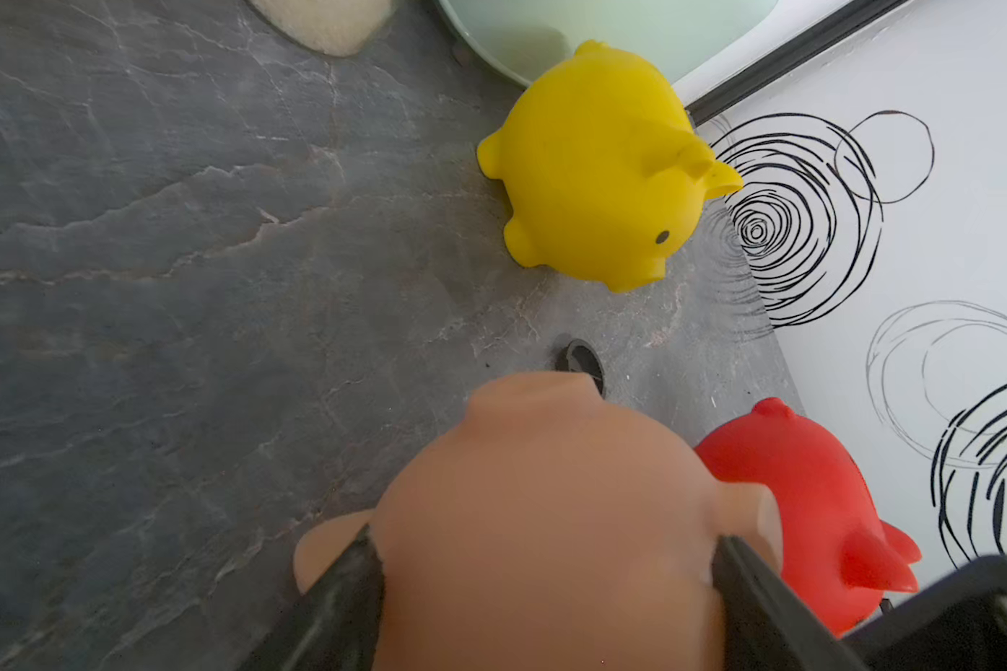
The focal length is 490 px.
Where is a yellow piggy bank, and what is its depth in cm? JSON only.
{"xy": [599, 158], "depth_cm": 22.3}
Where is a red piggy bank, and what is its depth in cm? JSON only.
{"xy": [849, 555], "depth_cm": 24.2}
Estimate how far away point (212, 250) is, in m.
0.15
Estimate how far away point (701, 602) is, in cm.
8.0
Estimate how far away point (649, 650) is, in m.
0.07
